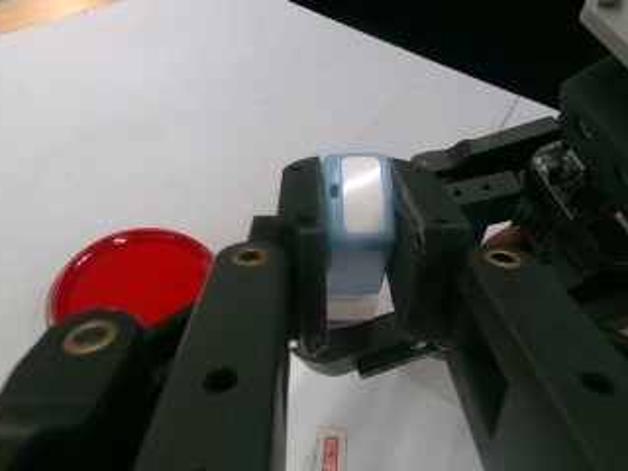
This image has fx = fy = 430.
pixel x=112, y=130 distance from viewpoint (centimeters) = 30.1
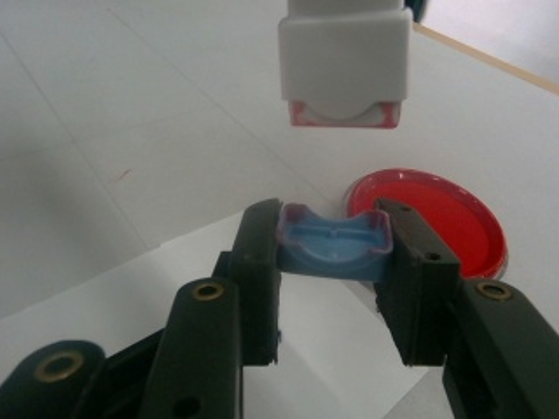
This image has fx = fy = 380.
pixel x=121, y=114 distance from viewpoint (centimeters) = 23.8
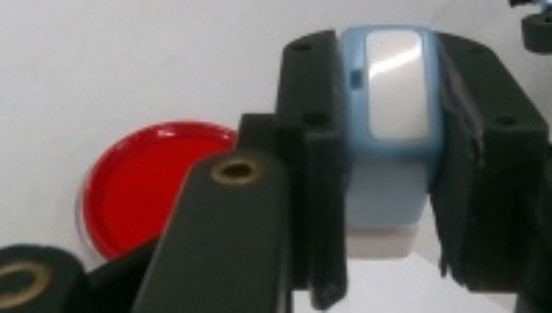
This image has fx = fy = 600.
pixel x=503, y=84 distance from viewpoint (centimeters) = 9.2
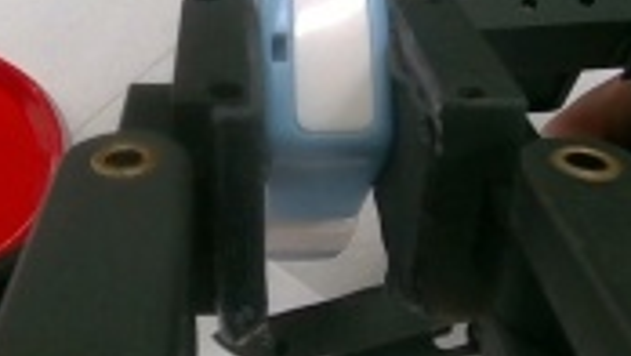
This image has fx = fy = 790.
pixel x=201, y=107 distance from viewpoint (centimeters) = 8.4
